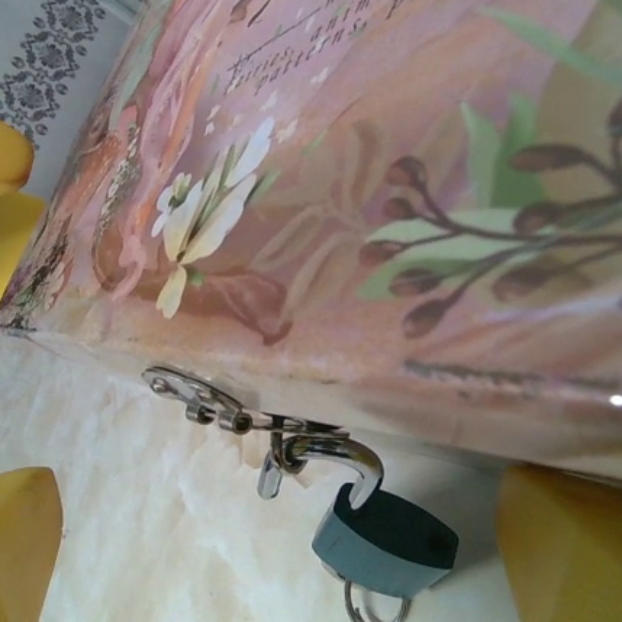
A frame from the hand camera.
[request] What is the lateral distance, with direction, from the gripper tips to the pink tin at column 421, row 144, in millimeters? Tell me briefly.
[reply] About 13 millimetres right, I think.
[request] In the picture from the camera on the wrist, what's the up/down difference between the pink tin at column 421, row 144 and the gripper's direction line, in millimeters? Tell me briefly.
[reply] 60 millimetres up in the tool frame.
